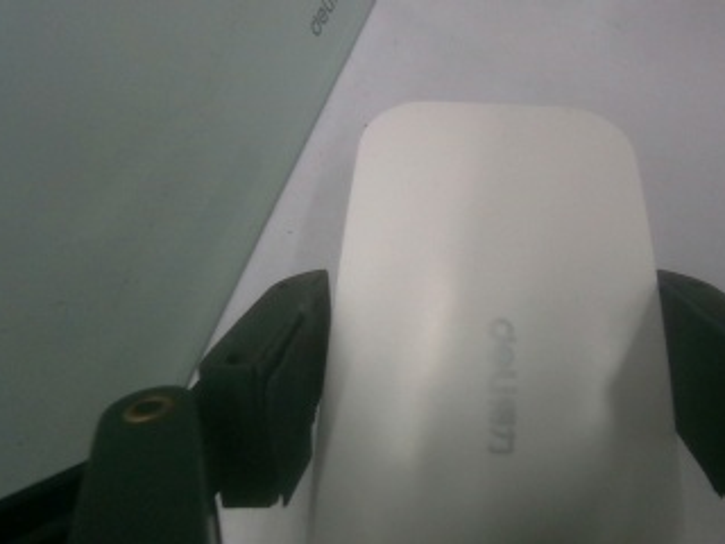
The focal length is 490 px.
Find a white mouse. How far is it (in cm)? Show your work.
Location: (499, 438)
Opposite edges: (334, 324), (660, 324)
Apparent size = 660 - 334 = 326 px
Real size ≈ 5.8 cm
Distance = focal length * real size / apparent size = 490 * 5.8 / 326 = 8.7 cm
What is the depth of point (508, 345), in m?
0.083
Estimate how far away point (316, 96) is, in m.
0.139
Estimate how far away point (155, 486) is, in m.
0.050
